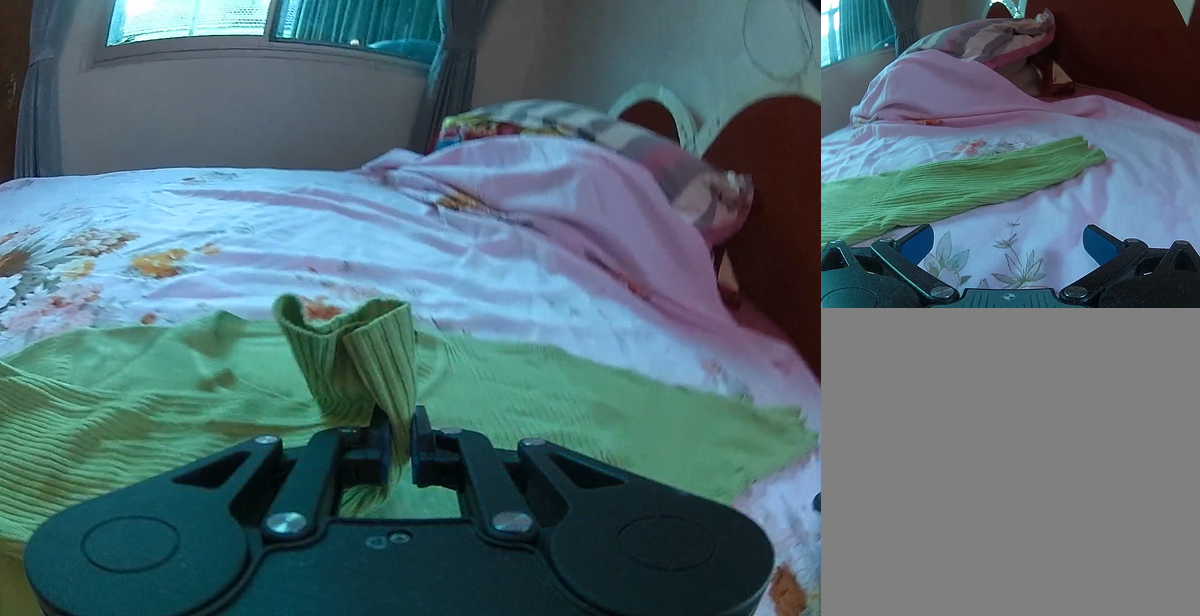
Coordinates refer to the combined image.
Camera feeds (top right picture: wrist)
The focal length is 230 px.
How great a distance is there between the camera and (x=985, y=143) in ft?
1.232

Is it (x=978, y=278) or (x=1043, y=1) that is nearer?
(x=978, y=278)

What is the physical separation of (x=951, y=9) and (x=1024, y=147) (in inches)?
67.67

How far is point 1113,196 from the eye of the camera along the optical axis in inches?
8.01

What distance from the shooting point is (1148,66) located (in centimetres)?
44.5

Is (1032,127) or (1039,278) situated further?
(1032,127)

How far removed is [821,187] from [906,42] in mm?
1473

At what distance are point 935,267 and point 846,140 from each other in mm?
590

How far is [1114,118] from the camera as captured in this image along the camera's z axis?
0.390 metres

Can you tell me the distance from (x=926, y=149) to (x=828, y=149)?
0.402 m

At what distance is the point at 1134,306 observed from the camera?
42 millimetres

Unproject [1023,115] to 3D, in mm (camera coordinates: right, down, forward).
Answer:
(26, -80, 470)

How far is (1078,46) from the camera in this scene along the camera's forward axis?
613mm

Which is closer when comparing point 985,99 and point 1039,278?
point 1039,278

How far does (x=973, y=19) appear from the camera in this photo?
1.264 meters

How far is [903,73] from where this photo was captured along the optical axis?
0.508 metres

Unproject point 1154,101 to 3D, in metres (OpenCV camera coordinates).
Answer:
(0.352, -0.137, 0.460)
